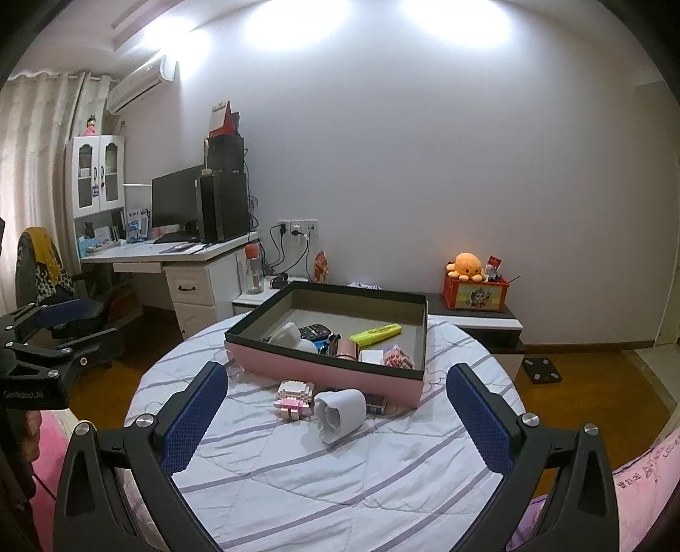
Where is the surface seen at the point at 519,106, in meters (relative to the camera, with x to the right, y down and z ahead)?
(1.050, -1.049, 0.925)

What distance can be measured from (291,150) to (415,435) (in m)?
1.459

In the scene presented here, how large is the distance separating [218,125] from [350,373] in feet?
4.583

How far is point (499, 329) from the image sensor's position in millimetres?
1035

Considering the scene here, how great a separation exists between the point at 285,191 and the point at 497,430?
1506 millimetres

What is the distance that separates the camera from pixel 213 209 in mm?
1170

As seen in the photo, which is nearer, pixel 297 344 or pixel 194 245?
pixel 297 344

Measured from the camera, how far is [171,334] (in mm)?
1736

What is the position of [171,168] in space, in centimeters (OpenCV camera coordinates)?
(-118.5, -88.9, 148.1)

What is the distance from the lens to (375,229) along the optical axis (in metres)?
1.379

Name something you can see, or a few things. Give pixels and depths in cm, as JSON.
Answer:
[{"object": "pink box", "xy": [332, 376], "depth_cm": 30.8}, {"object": "pink-and-white brick model", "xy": [293, 399], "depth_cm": 28.5}, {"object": "white cup", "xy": [342, 414], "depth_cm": 24.1}, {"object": "yellow highlighter", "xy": [376, 331], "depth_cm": 42.9}]

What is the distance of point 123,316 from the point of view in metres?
1.761

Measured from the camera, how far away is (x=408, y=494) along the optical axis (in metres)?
0.176

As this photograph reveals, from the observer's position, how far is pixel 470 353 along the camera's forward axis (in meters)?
0.377

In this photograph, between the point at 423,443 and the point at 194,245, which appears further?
the point at 194,245

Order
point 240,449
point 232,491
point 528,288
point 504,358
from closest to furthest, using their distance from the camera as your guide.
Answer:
1. point 232,491
2. point 240,449
3. point 504,358
4. point 528,288

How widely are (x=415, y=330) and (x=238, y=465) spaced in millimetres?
362

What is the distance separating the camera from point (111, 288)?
163.2cm
